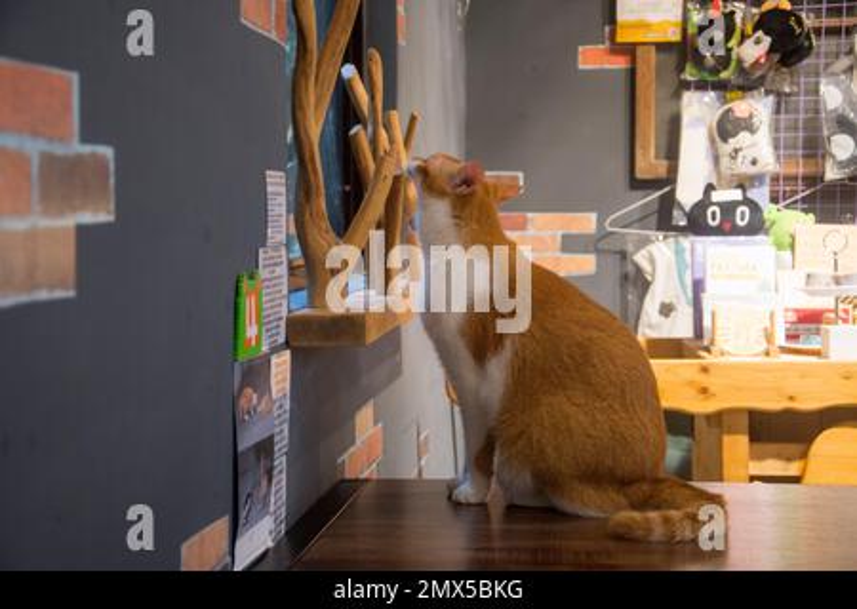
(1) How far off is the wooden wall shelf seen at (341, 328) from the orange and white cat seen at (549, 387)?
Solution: ~0.8 feet
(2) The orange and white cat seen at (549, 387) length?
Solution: ~1.7 feet
